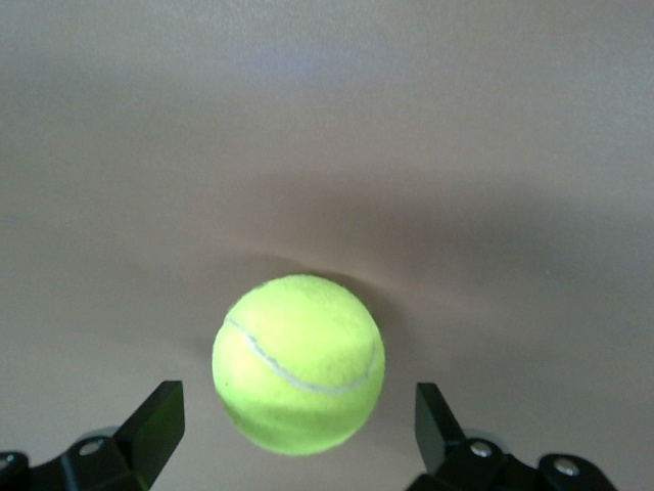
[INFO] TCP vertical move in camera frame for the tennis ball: Up.
